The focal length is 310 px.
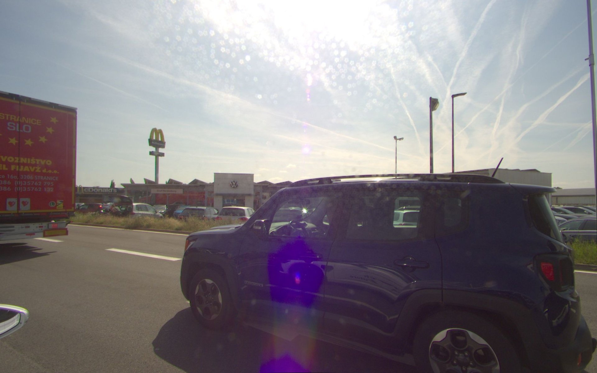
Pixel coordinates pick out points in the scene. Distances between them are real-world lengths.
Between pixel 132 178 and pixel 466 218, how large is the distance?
140 feet

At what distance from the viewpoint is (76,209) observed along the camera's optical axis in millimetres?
8948

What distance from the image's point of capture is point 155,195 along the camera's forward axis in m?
36.6

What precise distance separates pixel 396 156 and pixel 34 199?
121 feet

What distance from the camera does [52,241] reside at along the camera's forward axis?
10398mm

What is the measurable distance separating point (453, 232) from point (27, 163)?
9.98m

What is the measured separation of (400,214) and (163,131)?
188 feet

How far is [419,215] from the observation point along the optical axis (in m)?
2.33

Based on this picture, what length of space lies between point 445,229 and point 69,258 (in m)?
8.52

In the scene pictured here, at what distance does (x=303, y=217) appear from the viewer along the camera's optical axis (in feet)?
14.8

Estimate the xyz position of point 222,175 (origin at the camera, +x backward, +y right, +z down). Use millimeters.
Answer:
(-34451, -8586, -1859)

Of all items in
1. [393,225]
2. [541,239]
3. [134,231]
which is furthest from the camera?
[134,231]

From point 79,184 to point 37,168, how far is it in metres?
1.09

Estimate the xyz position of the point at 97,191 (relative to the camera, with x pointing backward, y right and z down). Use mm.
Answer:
(-52324, -34518, -47)

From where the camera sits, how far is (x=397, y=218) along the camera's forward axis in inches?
100

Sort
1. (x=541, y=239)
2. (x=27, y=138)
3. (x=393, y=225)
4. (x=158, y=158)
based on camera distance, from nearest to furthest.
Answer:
1. (x=541, y=239)
2. (x=393, y=225)
3. (x=27, y=138)
4. (x=158, y=158)

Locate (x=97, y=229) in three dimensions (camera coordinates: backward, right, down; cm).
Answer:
(-1415, -933, 166)

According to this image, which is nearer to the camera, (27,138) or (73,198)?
(27,138)

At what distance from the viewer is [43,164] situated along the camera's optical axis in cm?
821

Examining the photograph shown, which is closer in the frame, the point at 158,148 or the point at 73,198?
the point at 73,198

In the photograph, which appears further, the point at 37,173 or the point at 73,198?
the point at 73,198

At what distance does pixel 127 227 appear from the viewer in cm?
1446

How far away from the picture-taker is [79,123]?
8761mm
